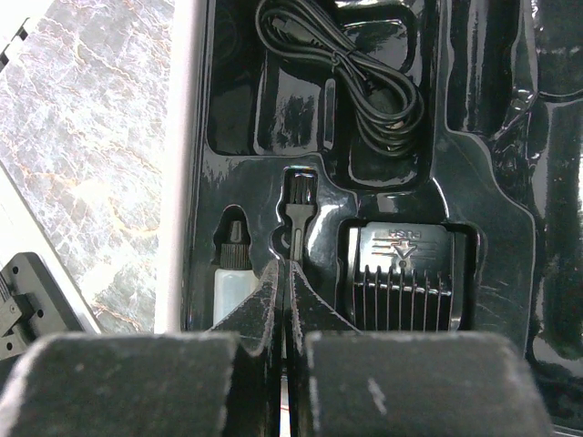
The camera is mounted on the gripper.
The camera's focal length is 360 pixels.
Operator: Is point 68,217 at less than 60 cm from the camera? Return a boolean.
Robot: True
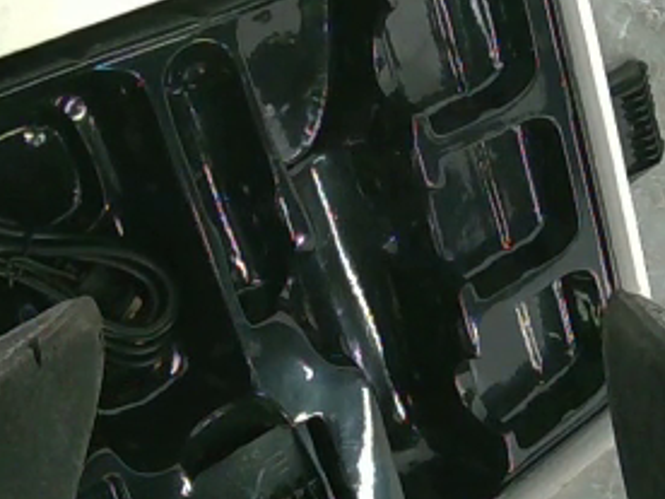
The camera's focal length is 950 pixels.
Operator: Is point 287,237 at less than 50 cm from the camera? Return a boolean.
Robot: True
